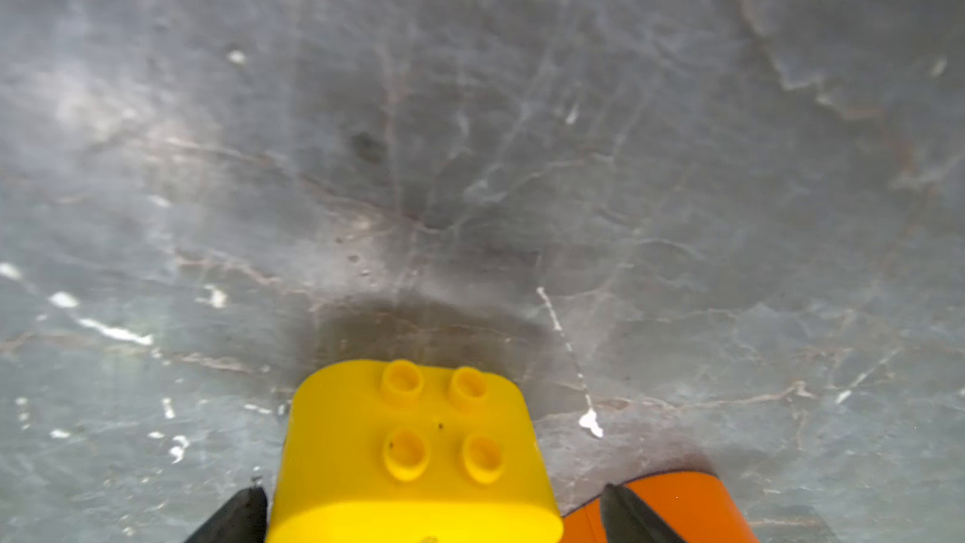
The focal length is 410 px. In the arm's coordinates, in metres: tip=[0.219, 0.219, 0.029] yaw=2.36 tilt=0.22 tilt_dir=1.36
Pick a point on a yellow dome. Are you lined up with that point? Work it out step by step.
Yellow dome: pixel (410, 451)
Going straight down, the gripper lands at: (440, 510)
Offset right in the picture: about -0.006 m
Offset up in the picture: about 0.025 m
Picture right, in the arm's axes = (cos(yaw), sin(yaw)) = (cos(2.36), sin(2.36)) = (-0.710, 0.704)
Picture up, in the arm's axes = (-sin(yaw), cos(yaw)) = (-0.704, -0.710)
Move = offset right * picture right + offset up * picture up = -0.006 * (-0.710, 0.704) + 0.025 * (-0.704, -0.710) = (-0.013, -0.022) m
Target = tip + move = (0.219, 0.219) + (-0.013, -0.022) = (0.206, 0.197) m
Length of the move = sqrt((-0.013)^2 + (-0.022)^2) = 0.026 m
Lined up (within 0.02 m)? 0.026 >= 0.02, so no
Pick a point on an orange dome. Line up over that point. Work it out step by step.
Orange dome: pixel (697, 519)
Going straight down, the gripper lands at: (440, 510)
Offset right in the picture: about 0.091 m
Offset up in the picture: about -0.046 m
Picture right, in the arm's axes = (cos(yaw), sin(yaw)) = (cos(2.36), sin(2.36)) = (-0.710, 0.704)
Picture up, in the arm's axes = (-sin(yaw), cos(yaw)) = (-0.704, -0.710)
Move = offset right * picture right + offset up * picture up = 0.091 * (-0.710, 0.704) + (-0.046) * (-0.704, -0.710) = (-0.032, 0.097) m
Target = tip + move = (0.219, 0.219) + (-0.032, 0.097) = (0.187, 0.316) m
Length of the move = sqrt((-0.032)^2 + 0.097^2) = 0.102 m
Lined up before the move (within 0.02 m)? 0.102 >= 0.02, so no
